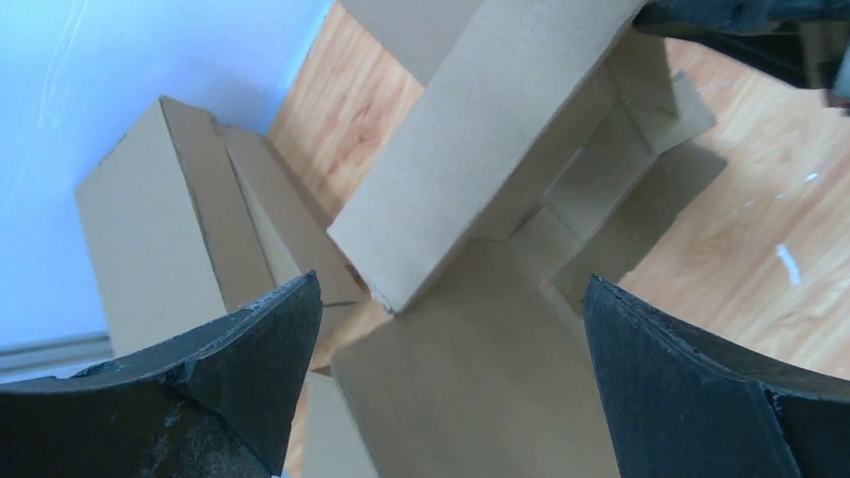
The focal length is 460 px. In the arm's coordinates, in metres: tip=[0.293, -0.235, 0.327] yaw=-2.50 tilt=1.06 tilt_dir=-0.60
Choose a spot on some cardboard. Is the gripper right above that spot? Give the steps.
Cardboard: at (182, 271)
Going straight down, the gripper lands at: (621, 272)
Error right in the image ≈ -0.355 m
Error up in the image ≈ -0.004 m
Image right, in the arm's axes = (cos(yaw), sin(yaw)) = (cos(-2.50), sin(-2.50)) = (-0.801, -0.598)
Image up, in the arm's axes = (-sin(yaw), cos(yaw)) = (0.598, -0.801)
Move = error right · image right + error up · image up = -0.355 · (-0.801, -0.598) + (-0.004) · (0.598, -0.801) = (0.282, 0.215) m
Goal = tip + move = (0.293, -0.235) + (0.282, 0.215) = (0.575, -0.020) m
Length of the move = √(0.282² + 0.215²) = 0.355 m
Lined up (within 0.02 m)? 0.355 ≥ 0.02, so no
